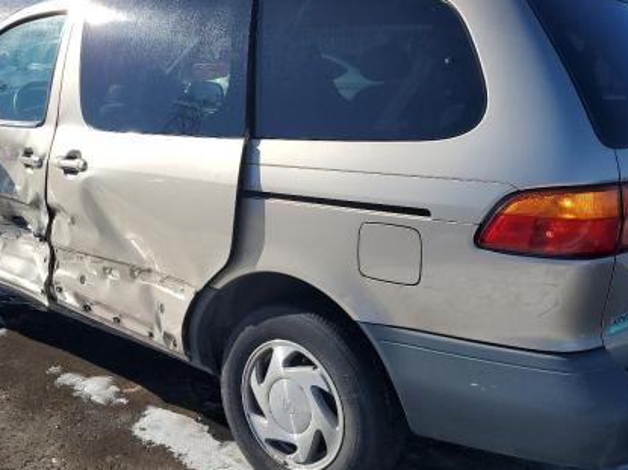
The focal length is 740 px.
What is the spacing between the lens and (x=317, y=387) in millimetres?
2587

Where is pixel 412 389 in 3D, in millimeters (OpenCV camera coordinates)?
(306, 479, 2347)

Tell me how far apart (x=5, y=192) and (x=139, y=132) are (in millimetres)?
1035

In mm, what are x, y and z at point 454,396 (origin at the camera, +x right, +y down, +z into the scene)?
(424, 487, 2278)

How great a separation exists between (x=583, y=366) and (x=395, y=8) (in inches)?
49.3

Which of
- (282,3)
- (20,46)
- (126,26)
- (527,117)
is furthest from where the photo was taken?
(20,46)

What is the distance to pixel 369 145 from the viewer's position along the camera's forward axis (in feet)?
7.66

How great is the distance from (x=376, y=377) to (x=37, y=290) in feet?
6.36

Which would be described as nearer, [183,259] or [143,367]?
[183,259]

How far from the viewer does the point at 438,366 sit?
7.48ft

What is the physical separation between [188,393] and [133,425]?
1.22 ft

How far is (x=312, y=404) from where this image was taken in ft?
8.49

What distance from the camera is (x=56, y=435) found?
3.21 m

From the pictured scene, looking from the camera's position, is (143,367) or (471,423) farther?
(143,367)

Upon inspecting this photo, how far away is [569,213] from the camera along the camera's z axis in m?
2.06

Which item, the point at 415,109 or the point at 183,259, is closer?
the point at 415,109

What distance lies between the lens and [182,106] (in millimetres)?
2911

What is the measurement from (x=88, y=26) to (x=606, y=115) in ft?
7.48

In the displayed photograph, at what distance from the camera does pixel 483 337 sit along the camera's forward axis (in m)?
2.20

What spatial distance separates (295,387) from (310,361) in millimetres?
110

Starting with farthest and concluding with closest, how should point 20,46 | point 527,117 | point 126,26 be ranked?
point 20,46, point 126,26, point 527,117

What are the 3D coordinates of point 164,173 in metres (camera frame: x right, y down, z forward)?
(-0.58, -0.24, 2.84)

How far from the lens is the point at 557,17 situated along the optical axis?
7.59 ft
